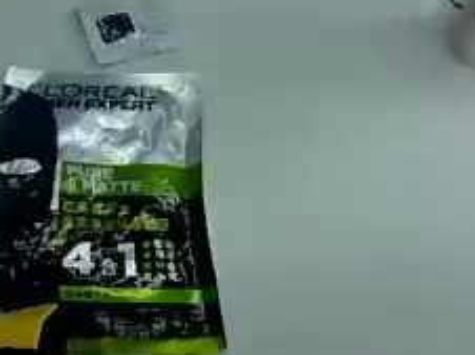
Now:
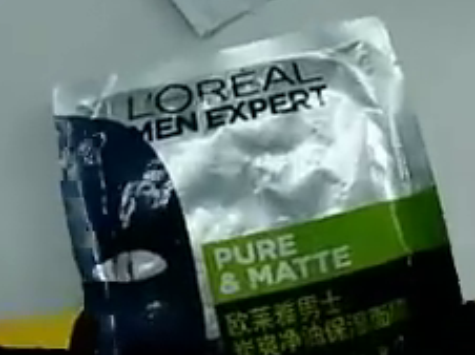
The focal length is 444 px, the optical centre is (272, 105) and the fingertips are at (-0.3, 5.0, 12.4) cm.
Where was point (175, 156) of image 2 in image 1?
[63, 117]
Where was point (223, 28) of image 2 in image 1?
[112, 65]
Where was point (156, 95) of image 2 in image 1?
[62, 87]
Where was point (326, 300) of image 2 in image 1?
[121, 207]
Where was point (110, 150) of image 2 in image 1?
[28, 106]
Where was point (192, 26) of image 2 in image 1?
[96, 60]
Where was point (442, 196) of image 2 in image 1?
[205, 173]
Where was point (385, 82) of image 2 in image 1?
[189, 108]
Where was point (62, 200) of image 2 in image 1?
out of view
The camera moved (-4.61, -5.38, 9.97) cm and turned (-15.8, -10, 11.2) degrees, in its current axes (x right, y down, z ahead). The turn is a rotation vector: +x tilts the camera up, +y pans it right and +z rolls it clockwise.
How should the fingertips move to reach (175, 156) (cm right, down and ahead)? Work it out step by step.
Match in image 1: (63, 117)
Lens distortion: large, but it mostly cancels out here
Without the rotation = (63, 117) rotated by (15.8, 10, -11.2) degrees = (143, 28)
Shift in y = 28 - 156 = -128 px
Pixels from centre = 28 - 105 = -77 px
Depth = (focal length × move down - pixels from centre × move ahead) / shift = (444 × (-5.38) - (-77) × 9.97) / (-128) = (-2388.72 - (-767.69)) / (-128) = -1621.03 / (-128) = 12.7 cm
Right of the camera = (x - centre x) × depth / focal length = (175 - 272) × 12.7 / 444 = -2.8 cm
Down from the camera = (y - centre y) × depth / focal length = (156 - 105) × 12.7 / 444 = 1.5 cm
Offset = (right, down, depth) - fingertips = (-2.8, 1.5, 12.7) - (-0.3, 5.0, 12.4) = (-2.5, -3.5, 0.3) cm
Would closing now pinch that exact spot? no
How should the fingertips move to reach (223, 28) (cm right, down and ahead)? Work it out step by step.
Match in image 1: (112, 65)
Lens distortion: small
Without the rotation = (112, 65) rotated by (15.8, 10, -11.2) degrees = (172, -34)
Shift in y = -34 - 28 = -62 px
Pixels from centre = -34 - 105 = -139 px
Depth = (focal length × move down - pixels from centre × move ahead) / shift = (444 × (-5.38) - (-139) × 9.97) / (-62) = (-2388.72 - (-1385.83)) / (-62) = -1002.89 / (-62) = 16.2 cm
Right of the camera = (x - centre x) × depth / focal length = (223 - 272) × 16.2 / 444 = -1.8 cm
Down from the camera = (y - centre y) × depth / focal length = (28 - 105) × 16.2 / 444 = -2.8 cm
Offset = (right, down, depth) - fingertips = (-1.8, -2.8, 16.2) - (-0.3, 5.0, 12.4) = (-1.5, -7.8, 3.8) cm
Would closing now pinch that exact spot? no
